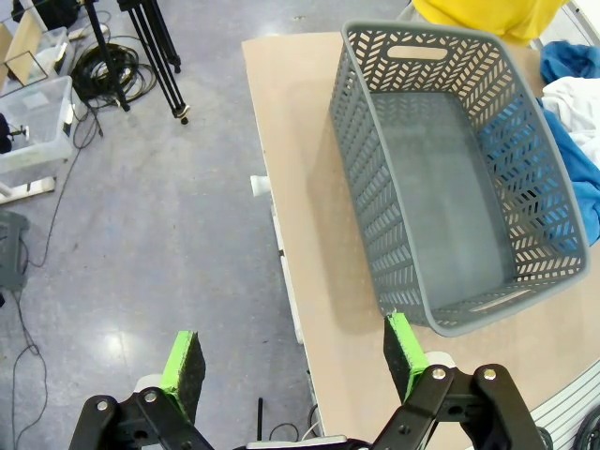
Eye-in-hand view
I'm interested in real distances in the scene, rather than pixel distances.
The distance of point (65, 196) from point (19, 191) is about 26 cm.
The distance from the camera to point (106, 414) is 8 cm.
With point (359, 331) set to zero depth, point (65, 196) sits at 86 cm.
